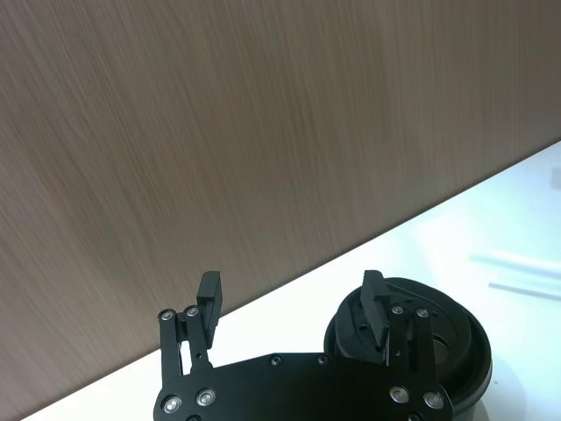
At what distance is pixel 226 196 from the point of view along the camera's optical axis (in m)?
0.37

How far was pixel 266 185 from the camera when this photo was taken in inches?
15.20

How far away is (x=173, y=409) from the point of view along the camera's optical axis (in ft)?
0.40

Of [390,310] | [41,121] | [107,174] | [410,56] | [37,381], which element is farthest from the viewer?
[410,56]

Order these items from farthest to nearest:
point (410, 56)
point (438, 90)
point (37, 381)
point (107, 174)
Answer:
point (438, 90), point (410, 56), point (37, 381), point (107, 174)

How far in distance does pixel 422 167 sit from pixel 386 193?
6.7 cm

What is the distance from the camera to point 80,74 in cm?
28.5

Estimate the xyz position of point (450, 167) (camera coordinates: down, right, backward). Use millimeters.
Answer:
(-64, 248, -499)

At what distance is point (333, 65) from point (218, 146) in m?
0.15

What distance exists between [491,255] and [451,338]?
25.1cm

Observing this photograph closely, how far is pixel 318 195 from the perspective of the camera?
1.377 ft

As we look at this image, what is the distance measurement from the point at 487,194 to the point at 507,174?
0.07 m

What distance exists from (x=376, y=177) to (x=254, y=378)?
1.188 feet

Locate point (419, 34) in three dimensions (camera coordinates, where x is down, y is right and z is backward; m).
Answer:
(-0.211, 0.166, -0.407)

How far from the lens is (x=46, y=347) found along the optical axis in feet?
1.11

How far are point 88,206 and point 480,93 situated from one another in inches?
20.14

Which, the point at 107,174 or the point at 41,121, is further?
the point at 107,174

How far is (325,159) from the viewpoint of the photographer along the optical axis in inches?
16.06

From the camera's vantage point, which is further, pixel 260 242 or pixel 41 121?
pixel 260 242

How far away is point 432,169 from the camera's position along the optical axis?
48.6cm

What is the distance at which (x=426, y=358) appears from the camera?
0.14 metres

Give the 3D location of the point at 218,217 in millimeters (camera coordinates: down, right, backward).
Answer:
(5, -66, -374)

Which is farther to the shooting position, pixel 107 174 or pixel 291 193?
pixel 291 193
